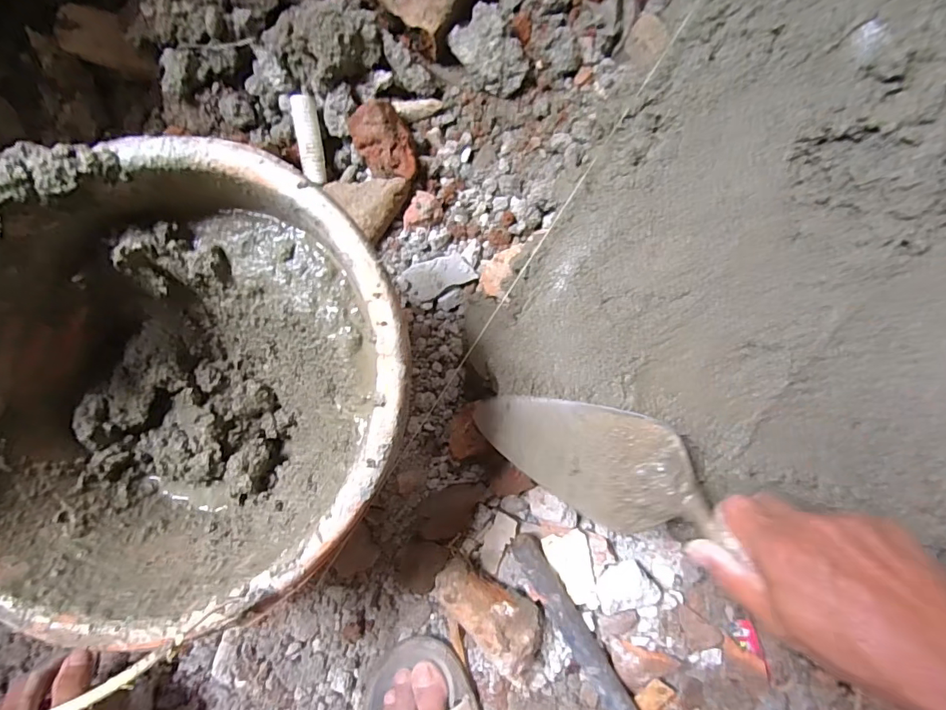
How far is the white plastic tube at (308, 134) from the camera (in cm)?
39.3
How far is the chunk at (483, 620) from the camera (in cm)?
39.6
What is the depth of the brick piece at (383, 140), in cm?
39.0
